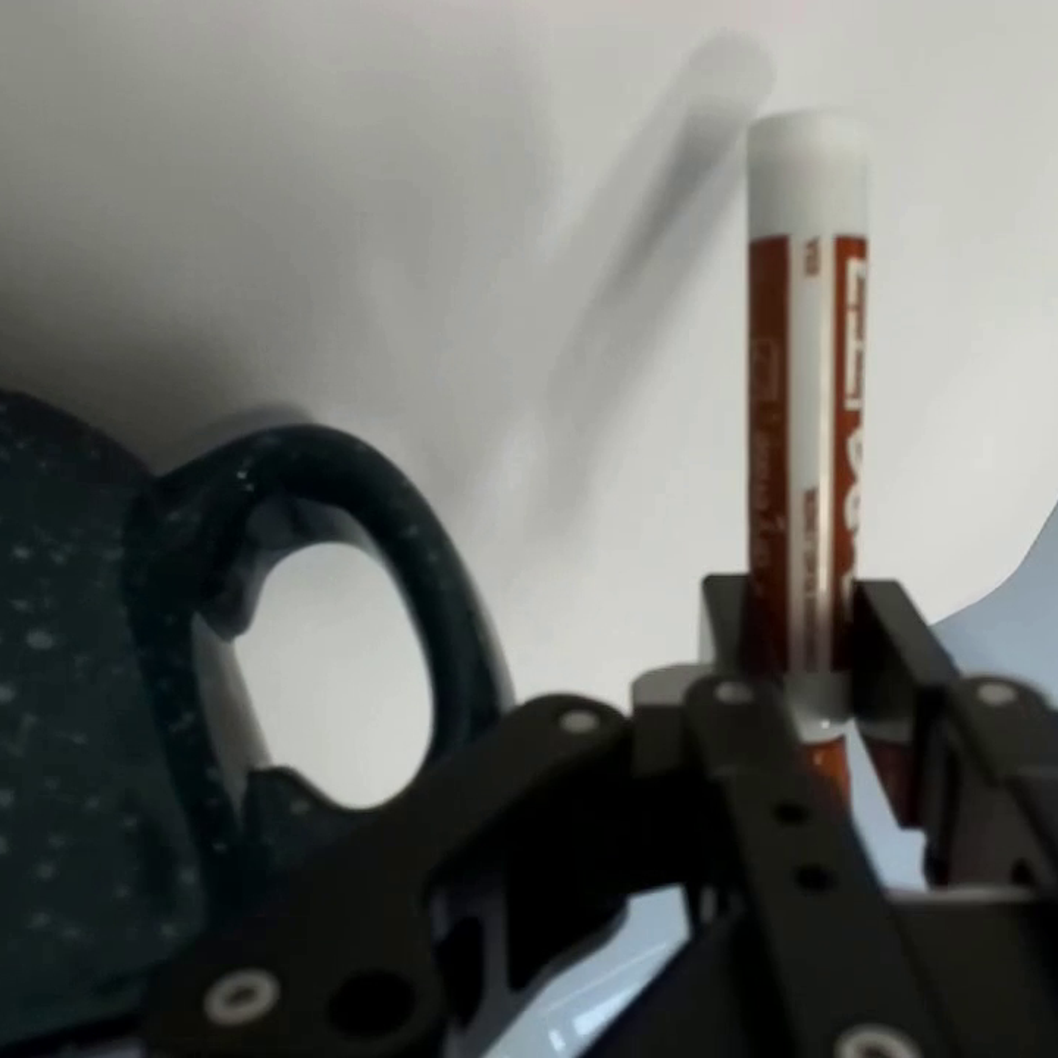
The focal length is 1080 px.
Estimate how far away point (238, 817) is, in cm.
12.0
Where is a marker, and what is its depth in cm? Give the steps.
Pixel: (807, 149)
Edge pixels: (748, 453), (859, 453)
Size in the image = 859 - 748 = 111 px
Physical size ≈ 1.6 cm
Distance = focal length × physical size / size in the image = 1080 × 1.6 / 111 = 15.6 cm
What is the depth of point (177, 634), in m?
0.135
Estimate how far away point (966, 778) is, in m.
0.118
